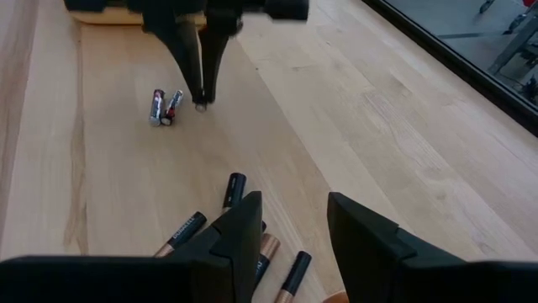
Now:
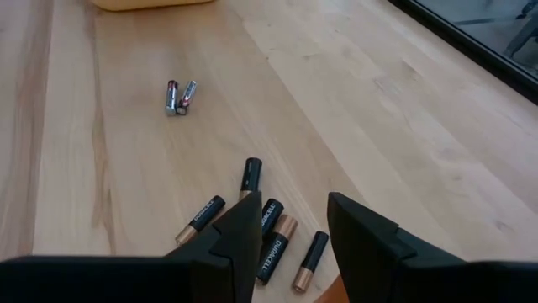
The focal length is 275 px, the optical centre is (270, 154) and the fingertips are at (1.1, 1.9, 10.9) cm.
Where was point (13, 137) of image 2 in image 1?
out of view
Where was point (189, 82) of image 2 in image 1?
[176, 91]
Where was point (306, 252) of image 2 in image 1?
[288, 272]
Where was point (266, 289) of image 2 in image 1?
out of view
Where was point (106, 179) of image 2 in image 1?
[82, 193]
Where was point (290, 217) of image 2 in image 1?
[273, 237]
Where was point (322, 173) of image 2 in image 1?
[306, 189]
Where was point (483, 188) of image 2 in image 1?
[467, 208]
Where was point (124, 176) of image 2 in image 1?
[102, 190]
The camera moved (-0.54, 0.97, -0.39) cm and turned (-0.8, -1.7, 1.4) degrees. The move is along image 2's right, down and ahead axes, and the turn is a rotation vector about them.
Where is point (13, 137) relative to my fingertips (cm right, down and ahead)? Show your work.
Same point in image 1: out of view, so can't triangulate
Depth by eye ≈ 22.4 cm
Right of the camera ≈ -21.3 cm
Down from the camera ≈ -1.4 cm
Offset = (right, down, depth) − fingertips = (-21.3, -1.4, 22.4) − (1.1, 1.9, 10.9) = (-22.4, -3.3, 11.5) cm
If I closed now, would that point be between the fingertips? no
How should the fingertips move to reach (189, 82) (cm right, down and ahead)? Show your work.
Same point in image 1: (176, 91)
Lens distortion: small
With the camera's turn undone = (176, 91) rotated by (0.8, 1.7, -1.4) degrees = (183, 90)
Disparity in y = 90 − 82 = 8 px, too small to triangulate
Depth by eye ≈ 28.2 cm
Right of the camera = (x − centre x) × depth ÷ focal length = (189 − 270) × 28.2 ÷ 275 = -8.3 cm
Down from the camera = (y − centre y) × depth ÷ focal length = (82 − 154) × 28.2 ÷ 275 = -7.4 cm
Offset = (right, down, depth) − fingertips = (-8.3, -7.4, 28.2) − (1.1, 1.9, 10.9) = (-9.4, -9.3, 17.3) cm
If I closed now, would that point be between the fingertips? no
